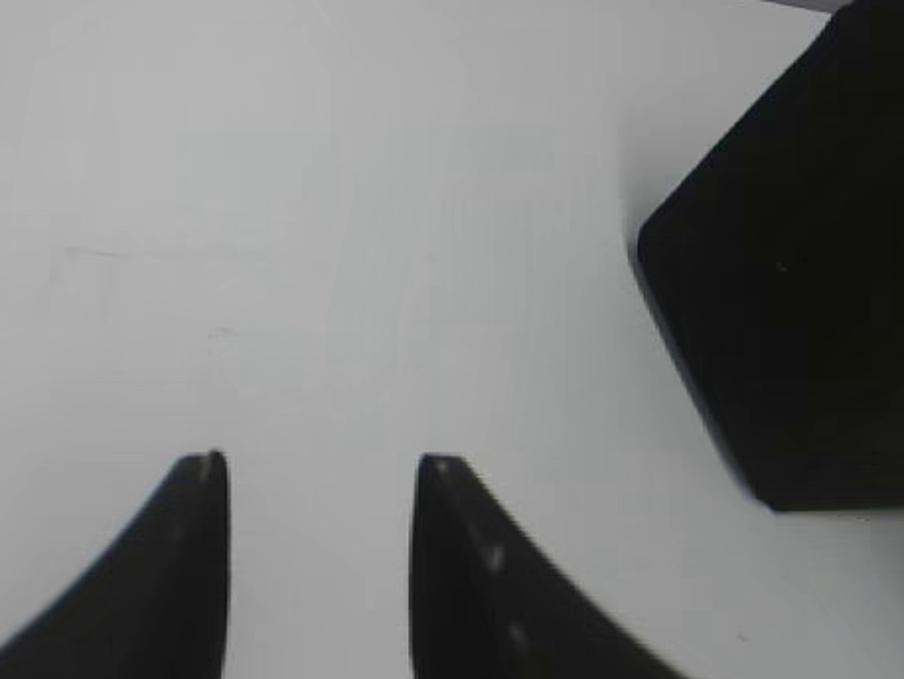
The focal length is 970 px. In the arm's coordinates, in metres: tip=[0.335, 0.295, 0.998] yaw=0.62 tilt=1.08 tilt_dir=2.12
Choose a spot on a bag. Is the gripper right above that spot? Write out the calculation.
Bag: pixel (804, 295)
Going straight down, the gripper lands: below the image
Gap right in the image: about 0.201 m
Gap up in the image: about 0.177 m
Image right, in the arm's axes = (cos(yaw), sin(yaw)) = (cos(0.62), sin(0.62)) = (0.814, 0.581)
Image up, in the arm's axes = (-sin(yaw), cos(yaw)) = (-0.581, 0.814)
Move = gap right * image right + gap up * image up = 0.201 * (0.814, 0.581) + 0.177 * (-0.581, 0.814) = (0.061, 0.261) m
Target = tip + move = (0.335, 0.295) + (0.061, 0.261) = (0.396, 0.556) m
Distance to move = sqrt(0.061^2 + 0.261^2) = 0.268 m
Lined up (within 0.02 m)? 0.268 >= 0.02, so no
